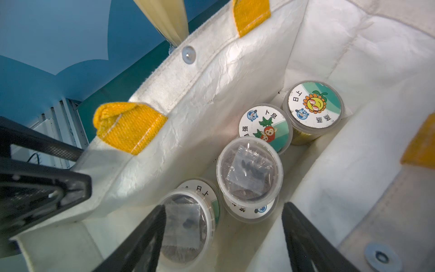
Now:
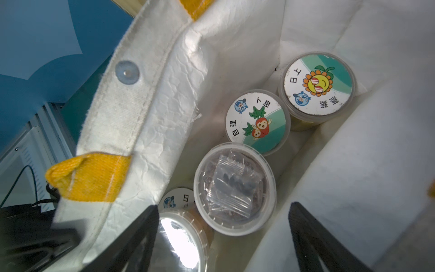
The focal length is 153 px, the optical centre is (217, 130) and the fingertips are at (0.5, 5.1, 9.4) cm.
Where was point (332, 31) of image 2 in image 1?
[326, 65]
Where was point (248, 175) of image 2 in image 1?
[262, 162]
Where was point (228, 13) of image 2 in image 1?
[261, 38]
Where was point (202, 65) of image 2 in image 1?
[232, 73]
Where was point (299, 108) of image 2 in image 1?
[300, 121]
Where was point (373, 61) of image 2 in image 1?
[355, 90]
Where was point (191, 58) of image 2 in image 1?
[228, 64]
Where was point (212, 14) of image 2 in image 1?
[252, 36]
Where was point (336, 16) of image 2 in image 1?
[330, 54]
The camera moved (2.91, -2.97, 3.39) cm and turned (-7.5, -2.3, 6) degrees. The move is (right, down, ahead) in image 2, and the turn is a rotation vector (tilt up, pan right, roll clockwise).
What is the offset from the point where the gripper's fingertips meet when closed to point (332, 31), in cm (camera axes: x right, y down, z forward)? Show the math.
In image 1: (326, 65)
Lens distortion: small
Corrected for the turn = (326, 65) rotated by (7.5, 2.3, -6) degrees = (335, 24)
Disparity in y = 24 − 31 = -7 px, too small to triangulate
Estimated depth ≈ 15.1 cm
Right of the camera ≈ 11.4 cm
Down from the camera ≈ -9.2 cm
From the fingertips = (right, down, depth) − fingertips = (11.4, -9.2, 15.1) − (0.5, 5.1, 9.4) = (10.9, -14.3, 5.7) cm
Between the fingers? no
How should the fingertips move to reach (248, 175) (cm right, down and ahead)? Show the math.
In image 1: (262, 162)
Lens distortion: small
Corrected for the turn = (262, 162) rotated by (7.5, 2.3, -6) degrees = (270, 137)
Disparity in y = 137 − 175 = -38 px
Pixels from centre = 137 − 130 = 7 px
Depth = (focal length × move down − pixels from centre × move ahead) ÷ disparity = (153 × (-2.97) − 7 × 3.39) ÷ (-38) = (-454.41 − 23.73) ÷ (-38) = -478.14 ÷ (-38) = 12.6 cm
Right of the camera ≈ 2.6 cm
Down from the camera ≈ 3.4 cm
From the fingertips = (right, down, depth) − fingertips = (2.6, 3.4, 12.6) − (0.5, 5.1, 9.4) = (2.1, -1.7, 3.2) cm
Between the fingers? no
